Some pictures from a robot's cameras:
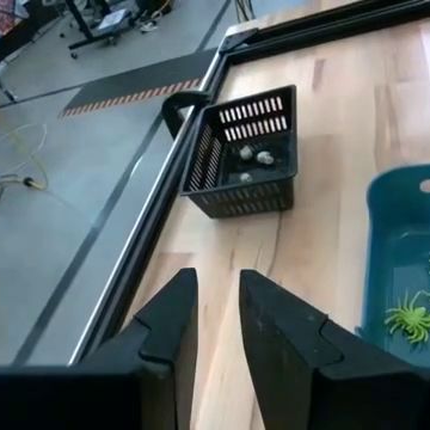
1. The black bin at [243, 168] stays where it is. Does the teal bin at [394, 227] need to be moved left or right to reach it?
left
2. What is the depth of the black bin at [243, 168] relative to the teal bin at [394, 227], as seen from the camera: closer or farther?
farther
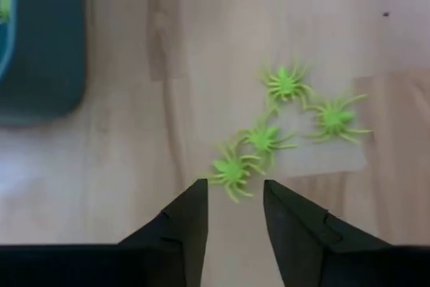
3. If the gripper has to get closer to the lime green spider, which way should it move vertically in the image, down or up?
up
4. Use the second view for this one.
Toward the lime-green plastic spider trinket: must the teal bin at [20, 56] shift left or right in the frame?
right
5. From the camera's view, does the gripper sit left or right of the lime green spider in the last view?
left
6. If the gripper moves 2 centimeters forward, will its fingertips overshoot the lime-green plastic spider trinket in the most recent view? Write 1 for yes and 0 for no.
0
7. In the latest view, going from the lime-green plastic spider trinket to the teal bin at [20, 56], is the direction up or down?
up
